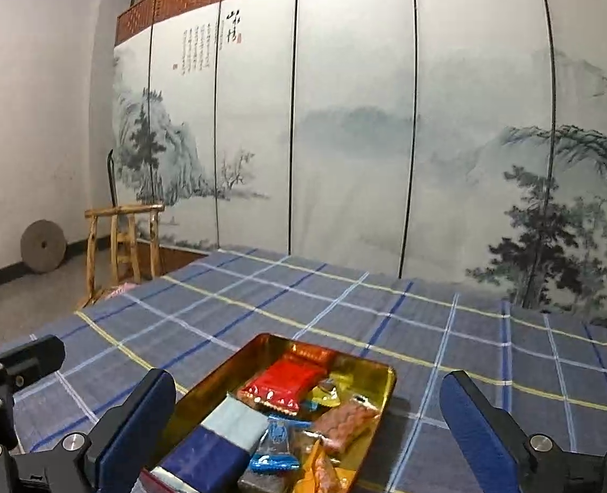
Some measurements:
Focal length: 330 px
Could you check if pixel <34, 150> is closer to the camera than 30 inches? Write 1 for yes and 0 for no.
0
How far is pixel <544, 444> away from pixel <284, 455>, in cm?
22.3 centimetres
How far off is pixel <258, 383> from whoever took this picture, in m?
That's 0.316 metres.
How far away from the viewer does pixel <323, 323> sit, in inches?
I'd say 20.6 inches.
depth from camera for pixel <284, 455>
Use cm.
I'd say 23.0 centimetres.
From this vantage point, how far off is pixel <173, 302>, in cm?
Around 57.4 centimetres.
